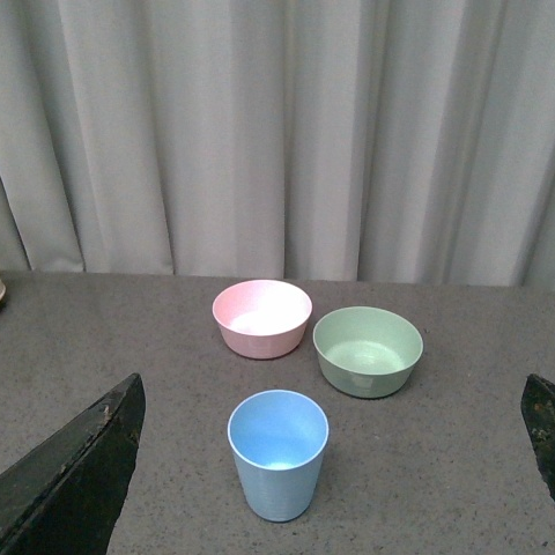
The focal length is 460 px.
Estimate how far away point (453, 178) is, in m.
0.652
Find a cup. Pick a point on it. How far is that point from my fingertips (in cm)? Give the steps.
Where the fingertips would meet: pixel (322, 386), depth ~ 10.0 cm
Cup: pixel (279, 428), depth ~ 39.5 cm
Forward = object depth - fingertip depth = 39.5 - 10.0 = 29.5 cm
Right of the fingertips ~ -1.4 cm
Down from the fingertips ~ 10.2 cm
Straight-line distance = sqrt(forward**2 + right**2 + down**2) = sqrt(29.5**2 + (-1.4)**2 + 10.2**2) = 31.2 cm
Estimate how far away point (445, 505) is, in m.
0.381
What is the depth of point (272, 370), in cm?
52.5
